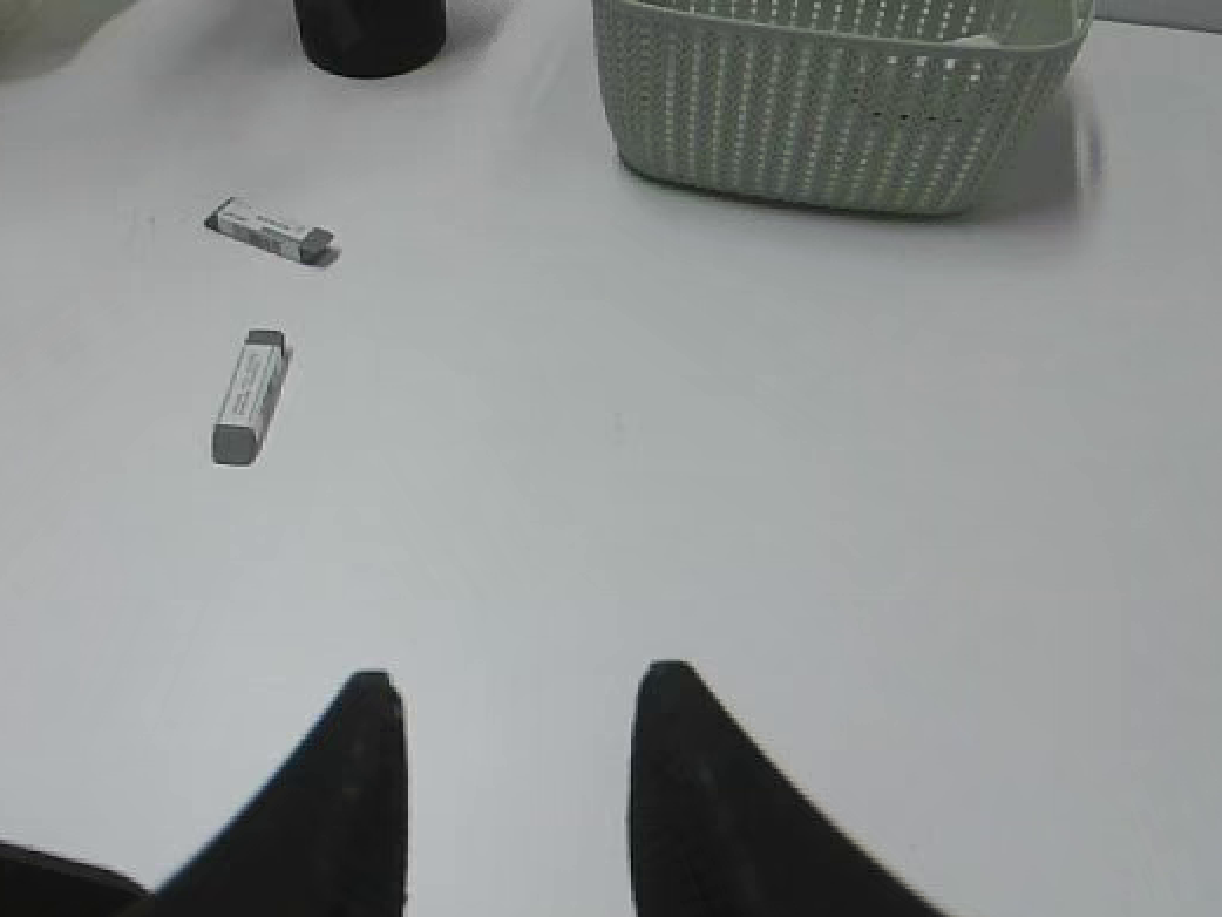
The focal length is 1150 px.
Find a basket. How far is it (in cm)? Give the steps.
Location: (836, 106)
Edges: (606, 107), (1042, 107)
Apparent size = 1042 − 606 = 436 px
Physical size ≈ 17.8 cm
Distance = focal length × physical size ÷ apparent size = 1150 × 17.8 ÷ 436 = 46.9 cm
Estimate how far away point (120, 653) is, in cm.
38.3
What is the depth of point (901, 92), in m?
0.46
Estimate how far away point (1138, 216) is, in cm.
50.7
